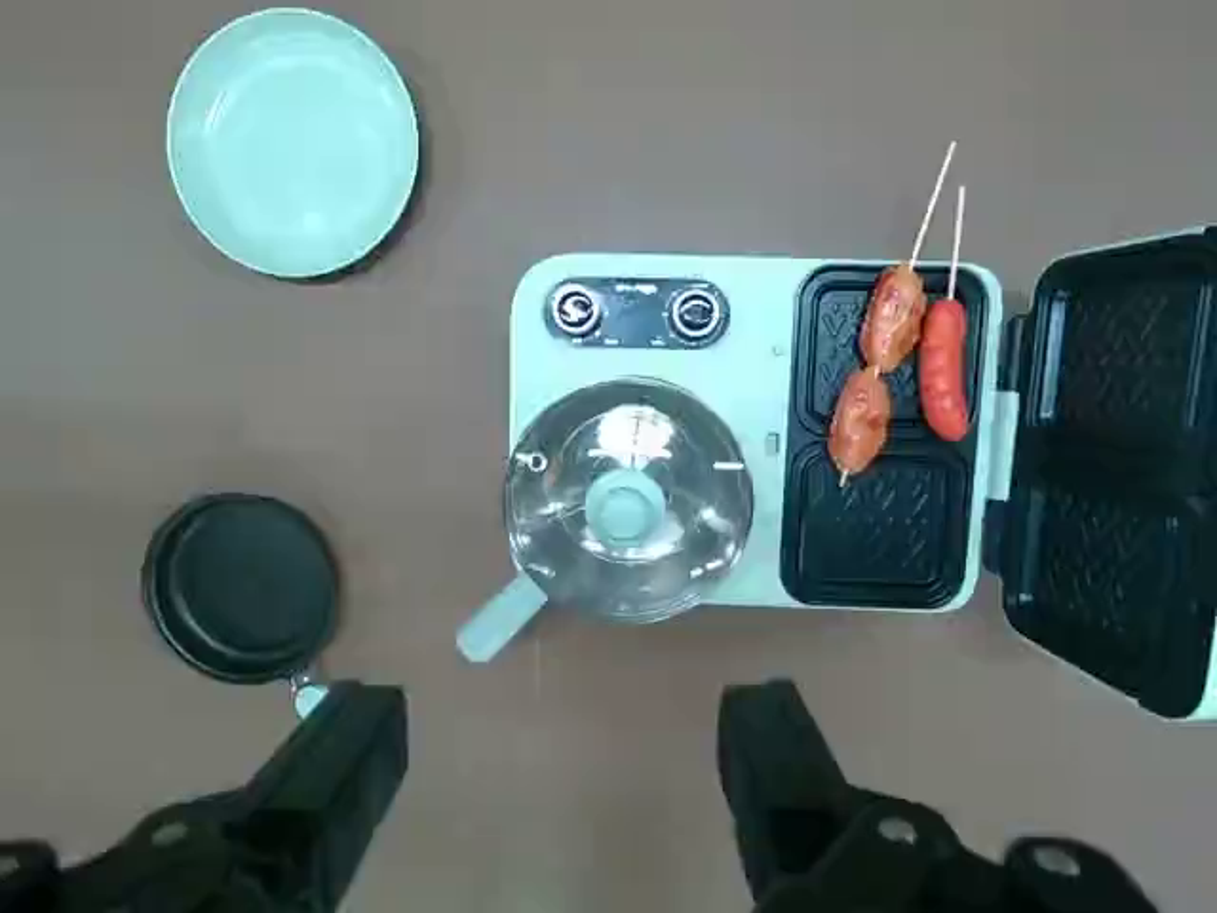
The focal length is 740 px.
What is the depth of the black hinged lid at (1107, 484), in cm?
43.9
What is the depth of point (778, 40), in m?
0.555
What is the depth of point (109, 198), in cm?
59.4
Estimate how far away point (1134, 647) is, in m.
0.413
